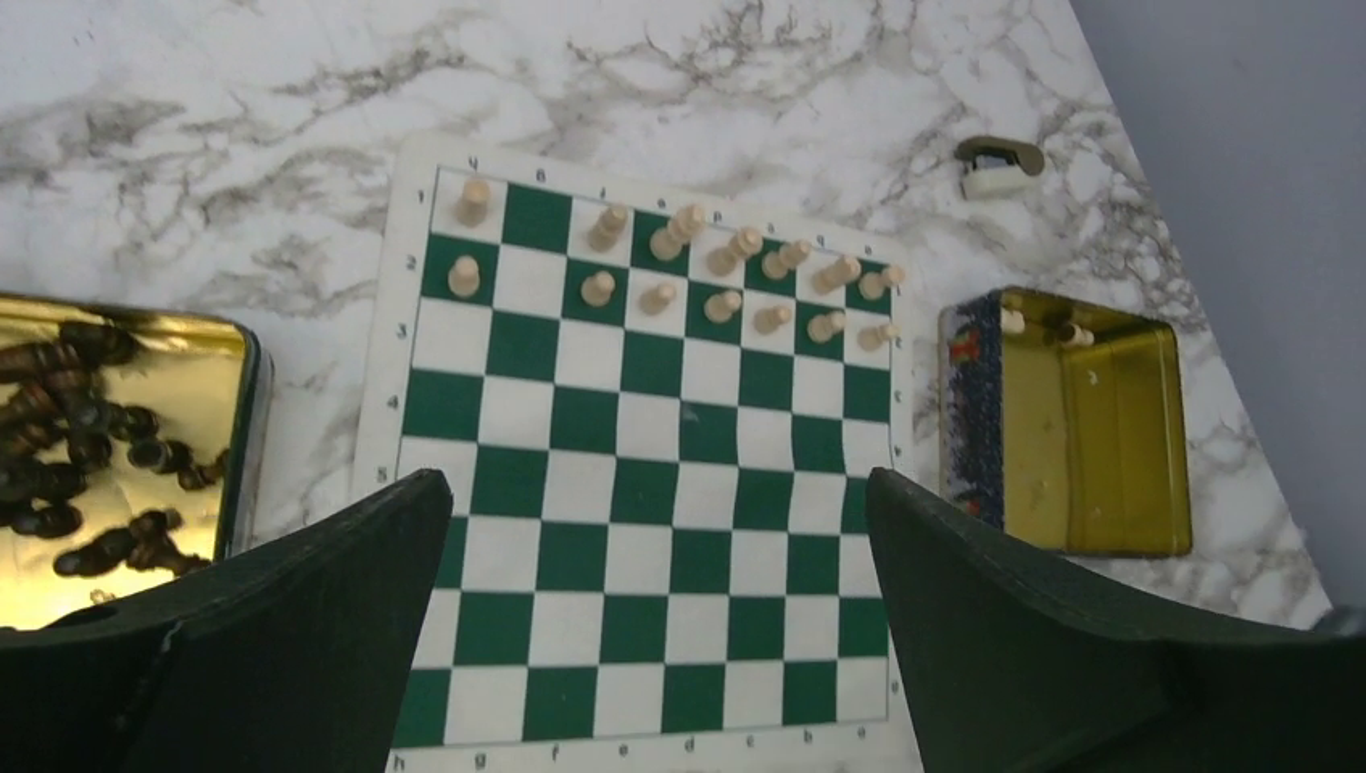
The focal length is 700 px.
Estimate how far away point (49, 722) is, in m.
0.056
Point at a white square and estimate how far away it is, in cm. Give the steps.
Position in the image: (699, 612)
Endpoints: (696, 595), (696, 662)
Span in the image = 662 - 595 = 67 px
True span: about 3.7 cm
Depth = focal length * true span / span in the image = 700 * 3.7 / 67 = 38.7 cm
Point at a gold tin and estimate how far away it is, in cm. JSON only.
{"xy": [1060, 366], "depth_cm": 53.7}
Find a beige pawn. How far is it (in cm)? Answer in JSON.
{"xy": [609, 226], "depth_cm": 37.6}
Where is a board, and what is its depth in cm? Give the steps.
Position in the image: (656, 443)
Endpoints: (356, 452), (907, 452)
Span in the image = 907 - 356 = 551 px
True span: about 33.0 cm
Depth = focal length * true span / span in the image = 700 * 33.0 / 551 = 41.9 cm
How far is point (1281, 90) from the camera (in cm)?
53.5
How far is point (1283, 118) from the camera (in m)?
0.540
